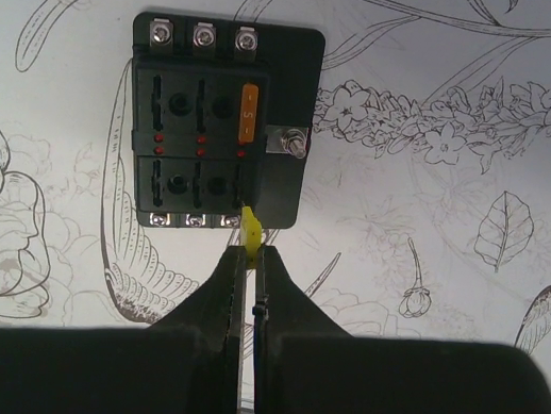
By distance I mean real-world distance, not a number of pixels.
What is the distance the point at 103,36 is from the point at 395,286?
7.20 inches

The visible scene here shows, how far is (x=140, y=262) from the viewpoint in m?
0.192

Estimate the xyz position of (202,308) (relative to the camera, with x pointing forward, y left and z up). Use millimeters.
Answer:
(88, 15, -21)

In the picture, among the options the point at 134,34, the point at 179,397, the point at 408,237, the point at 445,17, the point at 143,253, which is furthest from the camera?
the point at 408,237

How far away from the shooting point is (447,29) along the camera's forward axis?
0.557ft

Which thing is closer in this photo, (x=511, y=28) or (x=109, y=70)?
(x=109, y=70)

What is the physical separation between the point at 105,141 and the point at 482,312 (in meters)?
0.226

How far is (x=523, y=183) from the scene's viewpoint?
213mm

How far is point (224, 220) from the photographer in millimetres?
182

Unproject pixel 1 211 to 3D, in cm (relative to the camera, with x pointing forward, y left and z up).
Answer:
(16.8, 11.5, -0.2)

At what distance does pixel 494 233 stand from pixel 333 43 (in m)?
0.135

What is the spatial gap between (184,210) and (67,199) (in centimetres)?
5.3

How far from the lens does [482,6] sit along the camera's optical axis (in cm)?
16.8

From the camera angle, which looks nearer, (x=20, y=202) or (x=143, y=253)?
(x=20, y=202)

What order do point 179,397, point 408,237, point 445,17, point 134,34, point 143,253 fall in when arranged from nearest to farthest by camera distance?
point 179,397, point 134,34, point 445,17, point 143,253, point 408,237

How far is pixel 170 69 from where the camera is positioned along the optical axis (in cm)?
13.8

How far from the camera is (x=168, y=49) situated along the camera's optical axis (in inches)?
5.75

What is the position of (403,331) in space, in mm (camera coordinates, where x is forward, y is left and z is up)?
(246, -74, -72)

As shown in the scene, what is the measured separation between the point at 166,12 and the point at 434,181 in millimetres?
140

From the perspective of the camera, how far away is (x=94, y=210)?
0.176 metres

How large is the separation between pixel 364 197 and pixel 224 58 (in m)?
0.091

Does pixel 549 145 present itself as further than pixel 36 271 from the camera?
Yes

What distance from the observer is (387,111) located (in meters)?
0.181
